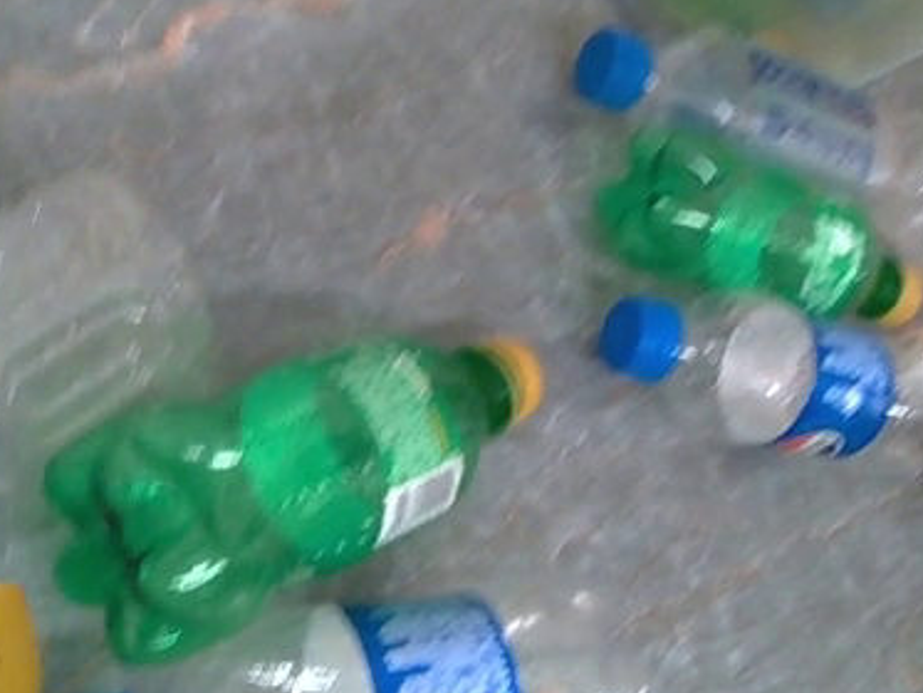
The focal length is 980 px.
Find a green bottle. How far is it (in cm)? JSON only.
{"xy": [251, 491], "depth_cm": 23.5}
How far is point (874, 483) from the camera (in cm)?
44.7
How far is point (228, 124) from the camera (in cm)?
33.8
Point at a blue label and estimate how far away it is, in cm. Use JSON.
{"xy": [444, 674], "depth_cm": 24.9}
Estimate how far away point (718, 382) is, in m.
0.364
